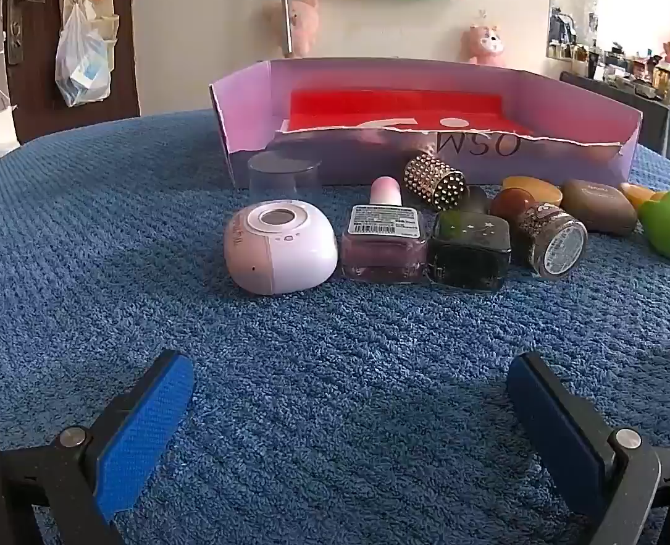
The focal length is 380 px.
Input: Estimate the camera's range to the wall seen at (422, 26). [inches] No need to be exact.
Output: Approximately 47 in.
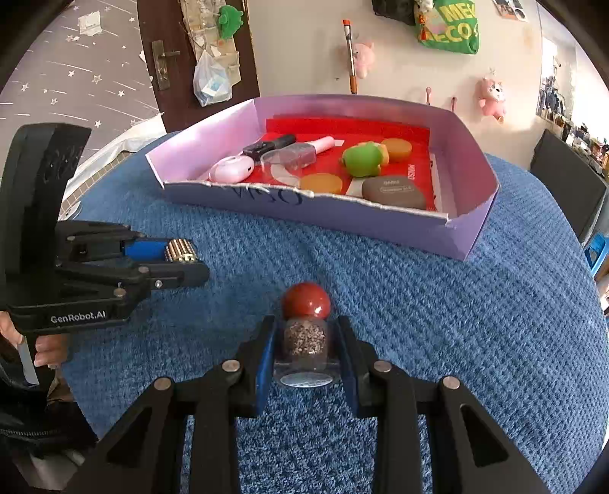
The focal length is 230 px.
Input: Estimate the camera's range to the surface at (231, 80). [inches] No need to be exact.
Output: Approximately 38 in.
